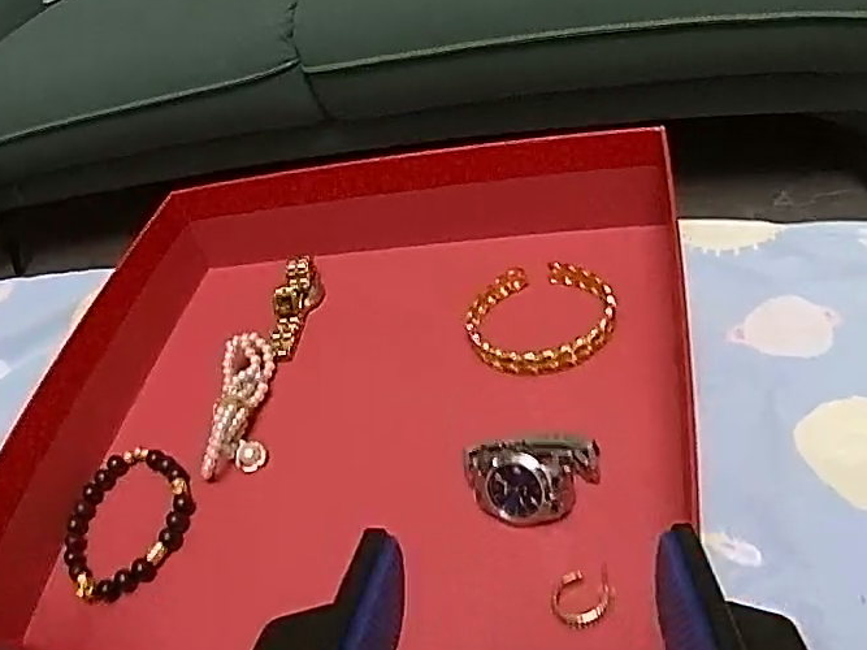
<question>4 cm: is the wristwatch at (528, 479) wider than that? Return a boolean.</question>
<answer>false</answer>
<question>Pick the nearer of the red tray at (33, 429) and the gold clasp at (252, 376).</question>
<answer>the red tray</answer>
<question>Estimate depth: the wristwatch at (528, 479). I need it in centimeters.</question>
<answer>24.2 cm</answer>
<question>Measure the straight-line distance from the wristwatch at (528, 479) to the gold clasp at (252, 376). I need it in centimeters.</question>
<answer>13.0 cm</answer>
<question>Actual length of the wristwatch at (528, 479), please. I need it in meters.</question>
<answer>0.040 m</answer>
